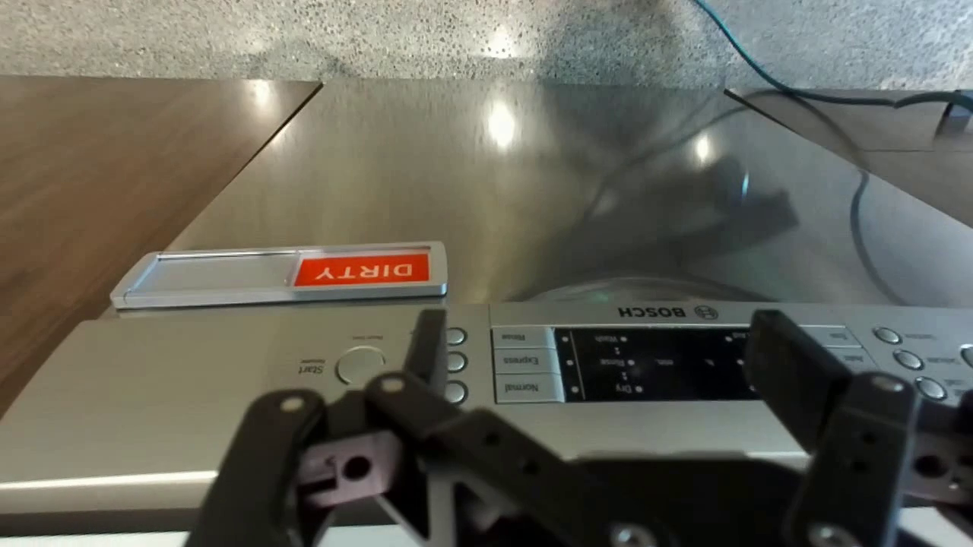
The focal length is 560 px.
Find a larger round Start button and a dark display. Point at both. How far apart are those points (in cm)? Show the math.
Larger round Start button: pixel (360, 366), depth ≈ 25.0 cm
Dark display: pixel (661, 365), depth ≈ 25.6 cm
Gap across the image ≈ 13.7 cm
Depth gap = 25.6 - 25.0 = 0.6 cm
Straight-line distance = √(gap across the image² + depth gap²) = √(13.7² + 0.6²) = 13.7 cm
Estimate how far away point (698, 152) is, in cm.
58.9
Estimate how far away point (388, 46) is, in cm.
89.9
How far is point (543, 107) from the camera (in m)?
0.74
